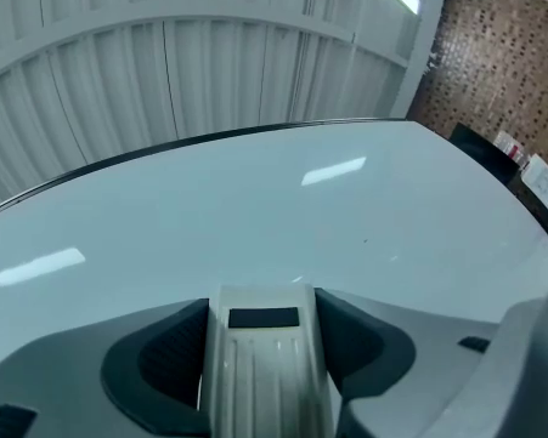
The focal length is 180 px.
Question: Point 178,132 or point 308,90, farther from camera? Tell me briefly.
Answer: That would be point 308,90.

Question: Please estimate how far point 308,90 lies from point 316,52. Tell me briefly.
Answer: Roughly 354 mm in a straight line.

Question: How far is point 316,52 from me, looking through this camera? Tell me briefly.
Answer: Point 316,52 sits about 1236 mm away.

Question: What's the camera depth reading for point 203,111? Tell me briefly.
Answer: Somewhere near 1163 mm.

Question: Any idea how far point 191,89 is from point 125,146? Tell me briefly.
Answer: Somewhere around 621 mm.

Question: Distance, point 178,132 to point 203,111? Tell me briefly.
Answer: About 253 mm apart.

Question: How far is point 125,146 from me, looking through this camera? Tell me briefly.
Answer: 1000 mm, roughly.

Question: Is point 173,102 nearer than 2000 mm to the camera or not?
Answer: yes

